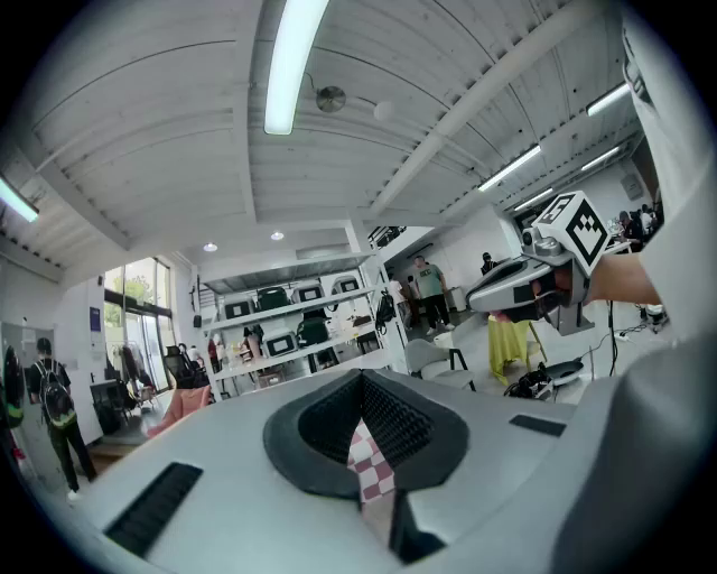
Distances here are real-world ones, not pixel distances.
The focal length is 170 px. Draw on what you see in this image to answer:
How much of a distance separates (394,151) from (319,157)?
3.023ft

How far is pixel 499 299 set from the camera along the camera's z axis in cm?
15.9

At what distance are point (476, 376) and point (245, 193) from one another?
3385mm

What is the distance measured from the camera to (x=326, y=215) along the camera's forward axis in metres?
2.441

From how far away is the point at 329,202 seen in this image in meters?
2.401

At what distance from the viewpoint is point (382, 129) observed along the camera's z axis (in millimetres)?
1406

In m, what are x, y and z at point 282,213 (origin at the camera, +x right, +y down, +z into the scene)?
(-1.073, -1.006, 2.160)

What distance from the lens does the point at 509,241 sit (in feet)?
10.904

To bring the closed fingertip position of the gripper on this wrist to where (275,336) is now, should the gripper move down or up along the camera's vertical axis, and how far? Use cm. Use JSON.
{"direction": "down", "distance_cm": 42.9}

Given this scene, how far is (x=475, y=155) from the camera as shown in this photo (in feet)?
6.064

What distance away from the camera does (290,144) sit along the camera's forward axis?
4.273 ft

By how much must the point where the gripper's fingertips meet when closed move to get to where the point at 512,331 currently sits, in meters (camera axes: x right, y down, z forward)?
(1.423, 0.382, 1.111)

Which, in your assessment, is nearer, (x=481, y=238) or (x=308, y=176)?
(x=308, y=176)

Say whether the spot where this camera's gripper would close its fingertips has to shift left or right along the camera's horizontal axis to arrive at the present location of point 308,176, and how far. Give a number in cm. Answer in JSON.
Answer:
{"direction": "left", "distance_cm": 62.0}

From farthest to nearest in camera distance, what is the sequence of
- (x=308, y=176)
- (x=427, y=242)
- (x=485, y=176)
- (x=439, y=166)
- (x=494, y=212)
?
(x=427, y=242), (x=494, y=212), (x=485, y=176), (x=439, y=166), (x=308, y=176)

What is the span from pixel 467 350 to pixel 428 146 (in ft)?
9.956

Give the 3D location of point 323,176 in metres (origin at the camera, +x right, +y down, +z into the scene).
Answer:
(-0.447, -1.357, 1.878)

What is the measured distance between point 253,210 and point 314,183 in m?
0.825

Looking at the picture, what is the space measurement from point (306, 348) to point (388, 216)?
2.613 m

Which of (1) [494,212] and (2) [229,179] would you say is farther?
(1) [494,212]

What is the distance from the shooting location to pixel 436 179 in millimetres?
2433

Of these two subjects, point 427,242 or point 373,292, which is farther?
point 427,242

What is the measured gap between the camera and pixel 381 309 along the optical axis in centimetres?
189.7

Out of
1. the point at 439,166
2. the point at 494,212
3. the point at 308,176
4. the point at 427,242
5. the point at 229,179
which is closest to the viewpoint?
the point at 229,179

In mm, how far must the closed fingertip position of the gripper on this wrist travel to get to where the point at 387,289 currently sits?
1904

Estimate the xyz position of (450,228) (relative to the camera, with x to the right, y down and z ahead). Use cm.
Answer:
(271.6, -167.4, 448.6)

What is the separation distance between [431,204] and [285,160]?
2958mm
